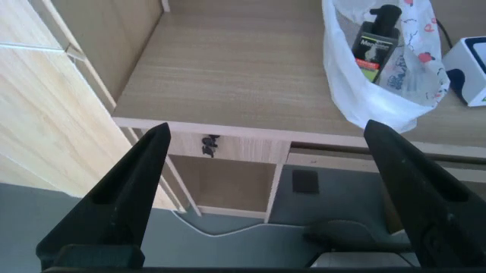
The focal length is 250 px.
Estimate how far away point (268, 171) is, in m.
1.023
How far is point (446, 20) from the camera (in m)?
0.611
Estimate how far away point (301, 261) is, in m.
0.988
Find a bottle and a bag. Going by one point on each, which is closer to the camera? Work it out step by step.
Bottle: at (375, 44), depth ~ 41.9 cm
Bag: at (392, 101), depth ~ 34.9 cm
Comparison: 34.9 < 41.9
Answer: bag
